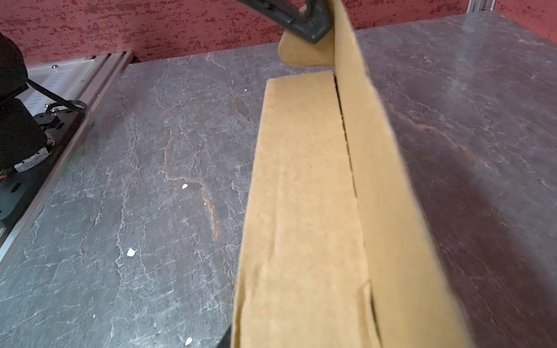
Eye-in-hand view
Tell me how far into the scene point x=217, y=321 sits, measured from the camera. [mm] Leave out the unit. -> 233
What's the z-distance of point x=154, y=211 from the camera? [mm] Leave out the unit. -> 320
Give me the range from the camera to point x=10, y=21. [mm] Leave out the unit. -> 591
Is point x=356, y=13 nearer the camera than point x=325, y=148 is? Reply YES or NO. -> NO
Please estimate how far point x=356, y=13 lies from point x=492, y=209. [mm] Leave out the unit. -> 495
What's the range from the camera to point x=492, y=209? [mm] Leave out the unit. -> 262
